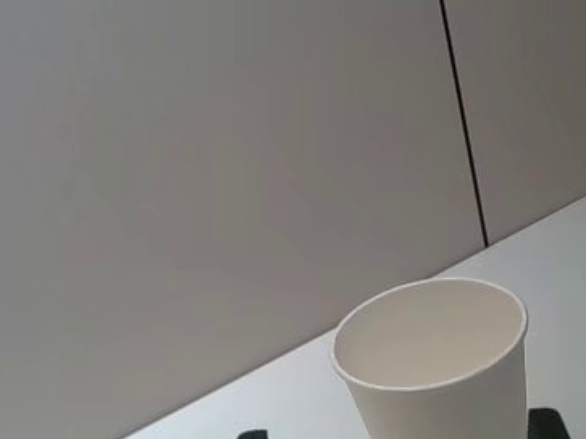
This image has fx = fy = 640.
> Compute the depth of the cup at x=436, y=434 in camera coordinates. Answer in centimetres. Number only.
24.4
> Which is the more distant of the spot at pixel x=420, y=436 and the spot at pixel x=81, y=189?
spot at pixel x=81, y=189
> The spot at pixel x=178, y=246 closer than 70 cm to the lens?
Yes.
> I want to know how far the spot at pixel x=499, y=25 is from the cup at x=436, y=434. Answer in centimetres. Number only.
39.2
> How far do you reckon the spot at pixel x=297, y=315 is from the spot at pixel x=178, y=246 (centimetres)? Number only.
11.2
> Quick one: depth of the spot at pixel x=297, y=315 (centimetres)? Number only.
50.3
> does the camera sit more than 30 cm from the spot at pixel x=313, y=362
Yes.
